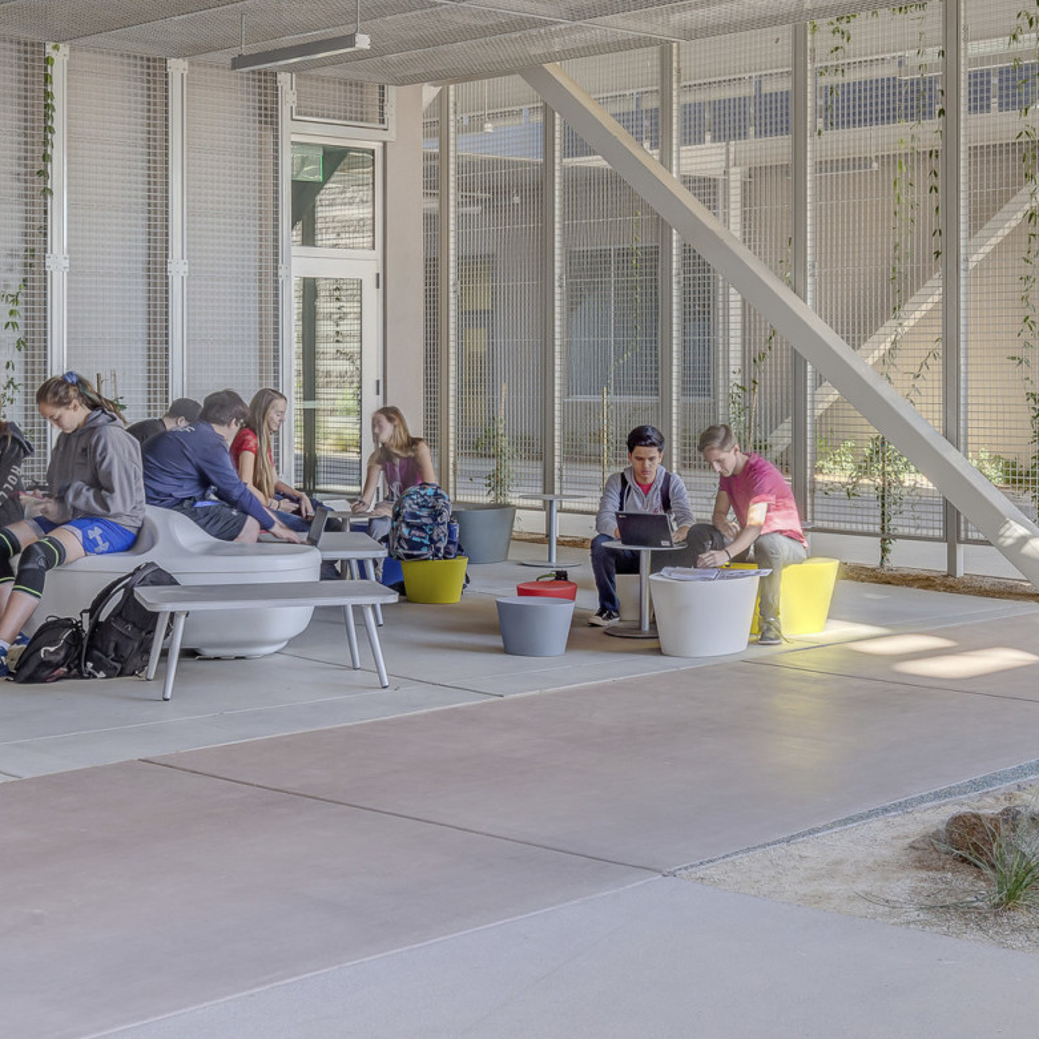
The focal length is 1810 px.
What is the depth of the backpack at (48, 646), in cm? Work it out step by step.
Endpoints: (14, 672), (82, 672)
Real size ≈ 27.9 cm
Size in the image = 82 − 14 = 68 px
Distance = focal length × real size ÷ size in the image = 1810 × 27.9 ÷ 68 = 742.6 cm
